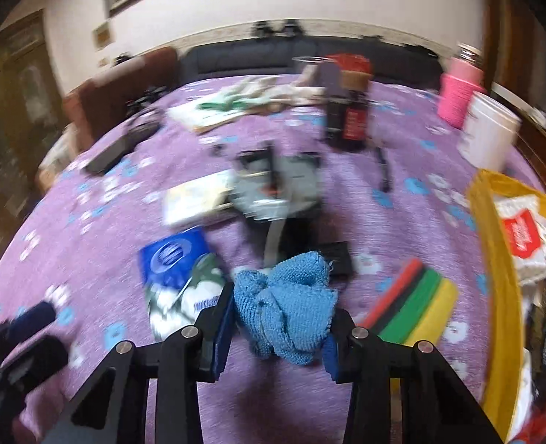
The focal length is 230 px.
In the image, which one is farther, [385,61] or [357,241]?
[385,61]

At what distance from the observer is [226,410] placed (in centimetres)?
9.3

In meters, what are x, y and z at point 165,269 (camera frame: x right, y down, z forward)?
(-0.068, 0.029, 0.130)

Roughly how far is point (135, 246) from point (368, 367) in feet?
0.642

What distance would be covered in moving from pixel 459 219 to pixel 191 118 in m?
0.402

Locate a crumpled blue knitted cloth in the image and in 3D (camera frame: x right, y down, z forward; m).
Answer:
(286, 303), at (0.006, 0.035, 0.094)

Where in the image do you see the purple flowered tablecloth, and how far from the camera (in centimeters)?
(404, 233), 16.4 centimeters

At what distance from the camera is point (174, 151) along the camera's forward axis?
0.277 meters

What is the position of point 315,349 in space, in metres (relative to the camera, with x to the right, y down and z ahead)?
(0.018, 0.053, 0.084)

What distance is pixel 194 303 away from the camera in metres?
0.114

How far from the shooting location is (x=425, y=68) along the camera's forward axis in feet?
2.966

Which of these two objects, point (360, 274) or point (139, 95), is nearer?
point (360, 274)

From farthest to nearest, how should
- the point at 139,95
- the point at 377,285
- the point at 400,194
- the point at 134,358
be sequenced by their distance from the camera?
the point at 139,95 > the point at 400,194 > the point at 377,285 > the point at 134,358

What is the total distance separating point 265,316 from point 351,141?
0.687ft

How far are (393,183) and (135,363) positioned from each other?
0.240 m

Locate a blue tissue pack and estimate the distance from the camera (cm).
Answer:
(179, 263), 13.2 cm

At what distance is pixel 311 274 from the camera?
10.5cm

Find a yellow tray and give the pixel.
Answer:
(493, 255)

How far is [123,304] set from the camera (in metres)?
0.138

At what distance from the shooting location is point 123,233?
0.615 ft

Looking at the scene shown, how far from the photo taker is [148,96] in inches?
45.05
